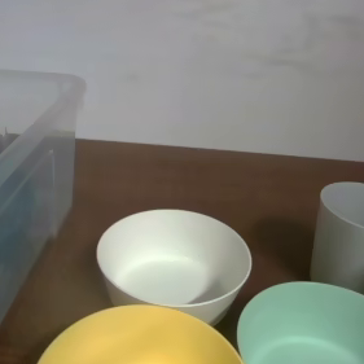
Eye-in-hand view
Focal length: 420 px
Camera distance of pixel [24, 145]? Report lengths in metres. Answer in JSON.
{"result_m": 0.280}
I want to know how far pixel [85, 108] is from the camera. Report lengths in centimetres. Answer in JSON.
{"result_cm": 60.3}
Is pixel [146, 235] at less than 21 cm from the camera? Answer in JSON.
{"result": false}
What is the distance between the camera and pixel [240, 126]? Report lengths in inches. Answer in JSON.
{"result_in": 23.9}
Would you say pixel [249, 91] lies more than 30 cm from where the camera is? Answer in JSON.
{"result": true}
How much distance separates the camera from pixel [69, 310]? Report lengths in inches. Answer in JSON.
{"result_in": 12.8}
